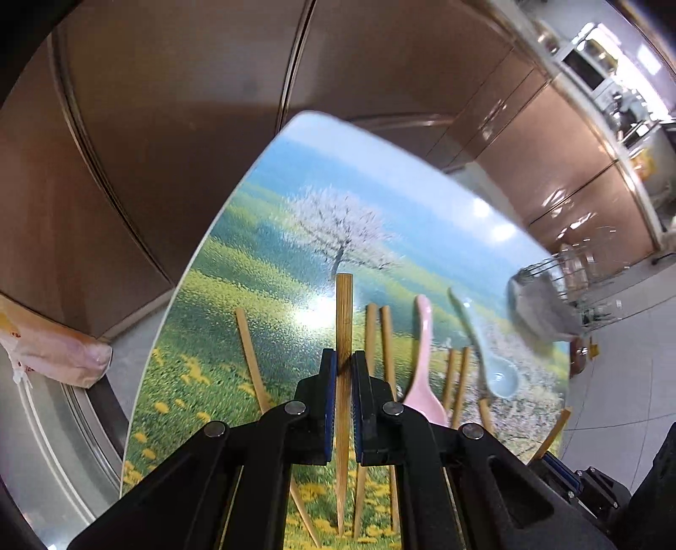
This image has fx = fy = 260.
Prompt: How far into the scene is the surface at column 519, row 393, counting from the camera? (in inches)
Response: Close to 10.8 in.

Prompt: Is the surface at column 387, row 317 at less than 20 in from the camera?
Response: Yes

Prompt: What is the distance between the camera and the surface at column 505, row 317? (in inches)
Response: About 12.1 in.

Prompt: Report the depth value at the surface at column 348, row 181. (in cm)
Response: The camera is 29.1 cm from the surface at column 348, row 181.

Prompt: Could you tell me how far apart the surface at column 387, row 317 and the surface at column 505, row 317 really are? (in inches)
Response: ~7.6 in

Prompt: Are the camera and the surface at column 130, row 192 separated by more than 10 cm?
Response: Yes

